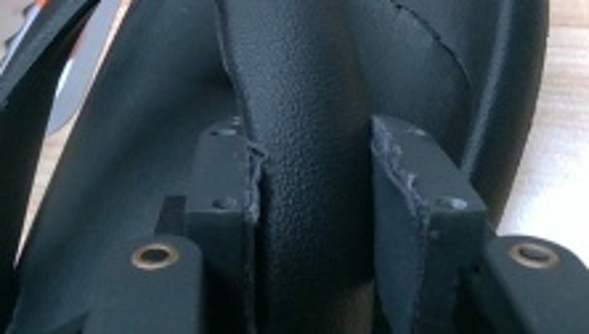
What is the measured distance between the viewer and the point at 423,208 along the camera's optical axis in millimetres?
75

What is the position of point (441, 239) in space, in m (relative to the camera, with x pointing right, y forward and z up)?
(0.018, 0.074, -0.009)

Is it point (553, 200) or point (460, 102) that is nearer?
point (460, 102)

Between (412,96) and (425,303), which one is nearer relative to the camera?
(425,303)

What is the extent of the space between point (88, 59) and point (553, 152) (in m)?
0.169

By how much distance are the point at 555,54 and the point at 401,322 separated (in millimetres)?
124

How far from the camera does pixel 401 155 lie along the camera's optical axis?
86 mm

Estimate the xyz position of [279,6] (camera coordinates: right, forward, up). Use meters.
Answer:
(-0.002, 0.095, 0.027)

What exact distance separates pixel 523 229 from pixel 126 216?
110mm

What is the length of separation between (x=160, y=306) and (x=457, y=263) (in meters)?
0.038

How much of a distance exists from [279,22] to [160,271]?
0.046 metres

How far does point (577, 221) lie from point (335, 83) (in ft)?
0.322

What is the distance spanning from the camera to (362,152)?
9.4cm

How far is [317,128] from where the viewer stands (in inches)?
3.55

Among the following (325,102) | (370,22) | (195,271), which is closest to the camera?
(195,271)

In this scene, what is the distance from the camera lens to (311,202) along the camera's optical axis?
8.8 cm

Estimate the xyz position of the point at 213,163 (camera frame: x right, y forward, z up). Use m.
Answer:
(-0.012, 0.086, 0.001)

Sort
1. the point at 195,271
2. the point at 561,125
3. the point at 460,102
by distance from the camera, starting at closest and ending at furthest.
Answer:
the point at 195,271, the point at 460,102, the point at 561,125

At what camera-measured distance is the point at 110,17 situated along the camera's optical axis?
23.0cm

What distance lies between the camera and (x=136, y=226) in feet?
0.525

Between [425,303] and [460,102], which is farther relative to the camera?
[460,102]

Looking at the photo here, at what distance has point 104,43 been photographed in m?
0.229

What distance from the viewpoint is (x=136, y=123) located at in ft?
0.554
